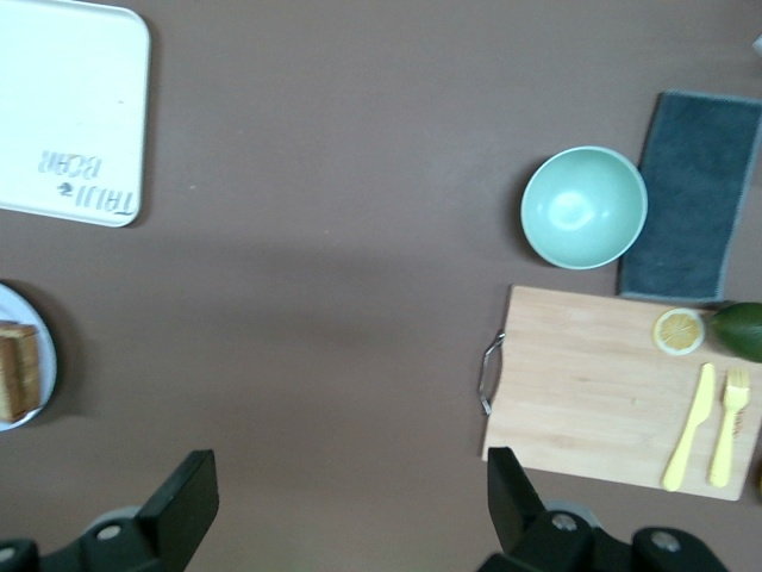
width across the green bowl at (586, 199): 5 in
